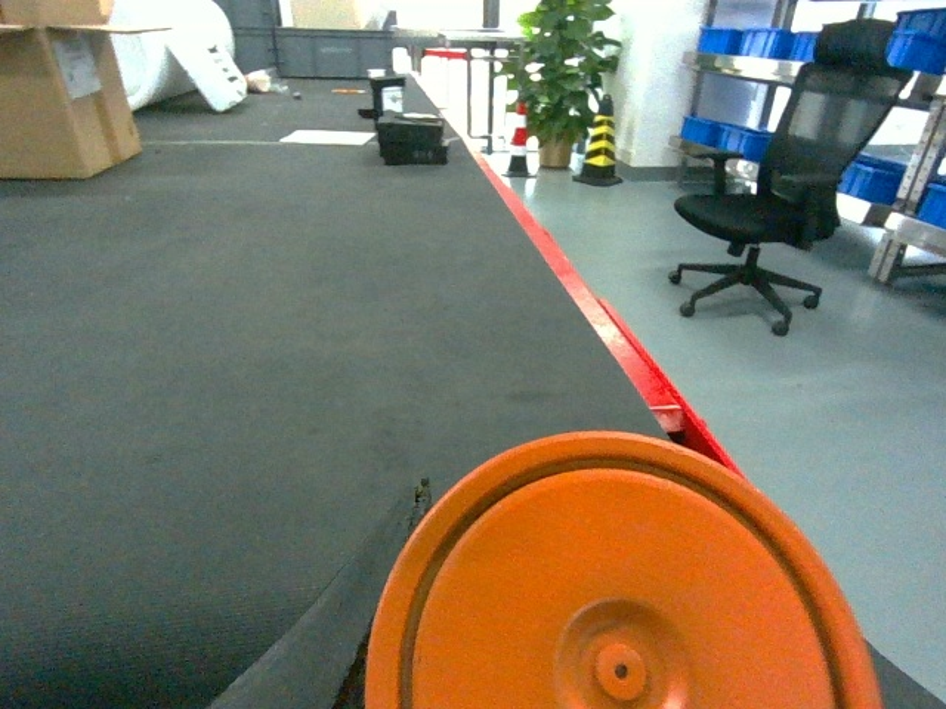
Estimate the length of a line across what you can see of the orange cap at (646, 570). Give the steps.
Real span ~ 5.2 cm
Edge pixels: (392, 570), (828, 570)
Span in the image = 828 - 392 = 436 px
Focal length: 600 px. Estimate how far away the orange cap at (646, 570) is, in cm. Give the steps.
Distance = focal length * real span / span in the image = 600 * 5.2 / 436 = 7.2 cm
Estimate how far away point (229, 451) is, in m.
0.45
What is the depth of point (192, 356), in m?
0.57
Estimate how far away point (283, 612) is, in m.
0.34
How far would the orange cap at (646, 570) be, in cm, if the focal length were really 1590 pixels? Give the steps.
Distance = focal length * real span / span in the image = 1590 * 5.2 / 436 = 19.0 cm
